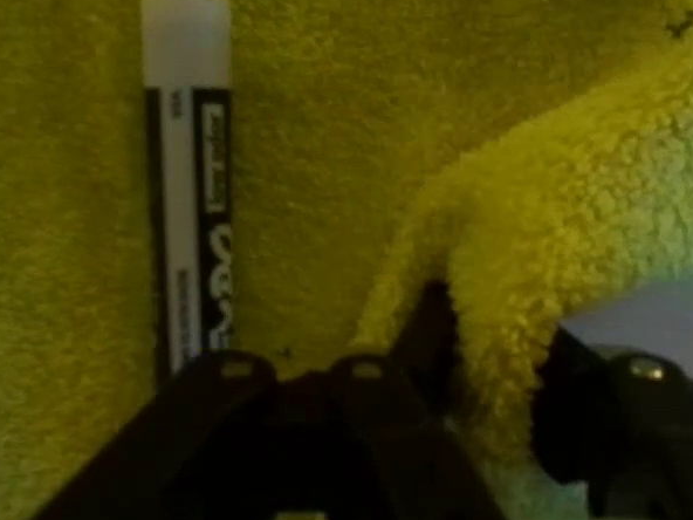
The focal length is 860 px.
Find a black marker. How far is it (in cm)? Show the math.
Pixel: (187, 185)
Opposite edges: (156, 188), (228, 188)
Size in pixels = 228 - 156 = 72 px
Real size ≈ 1.5 cm
Distance = focal length × real size / size in pixels = 860 × 1.5 / 72 = 17.9 cm
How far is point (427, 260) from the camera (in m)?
0.16
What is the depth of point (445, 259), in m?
0.16
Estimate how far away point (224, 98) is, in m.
0.18
